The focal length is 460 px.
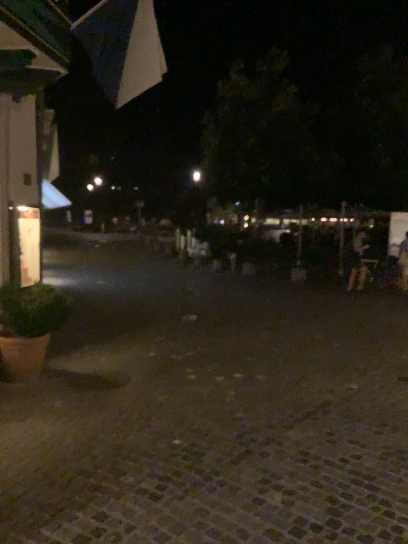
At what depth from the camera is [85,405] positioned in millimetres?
4188

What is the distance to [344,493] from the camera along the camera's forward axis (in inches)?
113

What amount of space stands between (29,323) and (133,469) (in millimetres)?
2193

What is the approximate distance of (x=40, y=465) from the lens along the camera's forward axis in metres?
3.11

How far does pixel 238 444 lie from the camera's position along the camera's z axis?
137 inches

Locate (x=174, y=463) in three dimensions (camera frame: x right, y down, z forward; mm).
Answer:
(-200, 1365, 3174)

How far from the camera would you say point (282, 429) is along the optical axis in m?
3.79

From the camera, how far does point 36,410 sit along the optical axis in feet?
13.3

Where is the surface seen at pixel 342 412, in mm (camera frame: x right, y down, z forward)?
(1269, 1335, 4188)

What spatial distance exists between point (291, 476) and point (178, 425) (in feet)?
3.58

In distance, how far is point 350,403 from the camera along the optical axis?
4.41m

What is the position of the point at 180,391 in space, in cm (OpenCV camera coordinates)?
(-23, 126, 464)

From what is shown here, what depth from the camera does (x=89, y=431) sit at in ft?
12.0

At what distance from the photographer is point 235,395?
4.54 meters
